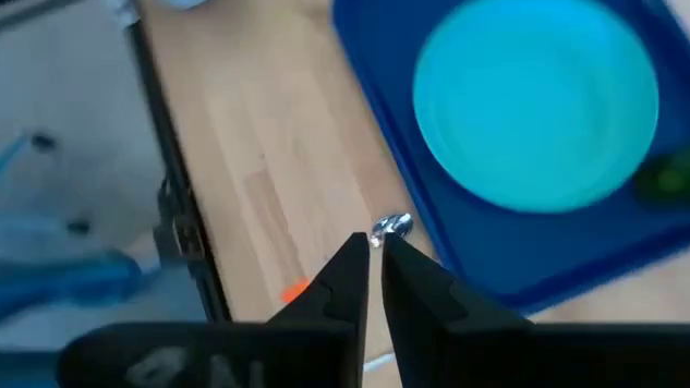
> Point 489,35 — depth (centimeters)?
42.0 centimeters
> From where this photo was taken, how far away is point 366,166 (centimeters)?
41.8 centimeters
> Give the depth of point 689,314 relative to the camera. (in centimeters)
36.2 centimeters
